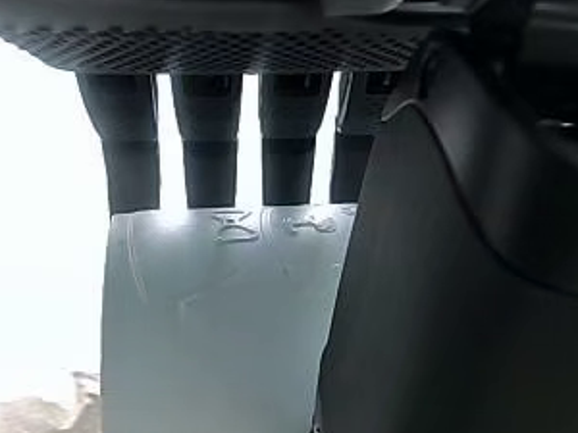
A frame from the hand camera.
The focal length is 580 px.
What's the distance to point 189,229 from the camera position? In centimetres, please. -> 11.2 cm
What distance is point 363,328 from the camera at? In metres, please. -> 0.072 m
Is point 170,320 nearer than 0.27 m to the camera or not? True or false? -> True
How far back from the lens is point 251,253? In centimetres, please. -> 11.0 cm
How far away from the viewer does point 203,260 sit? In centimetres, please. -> 10.9 cm
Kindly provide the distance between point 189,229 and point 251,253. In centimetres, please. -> 1.3 cm
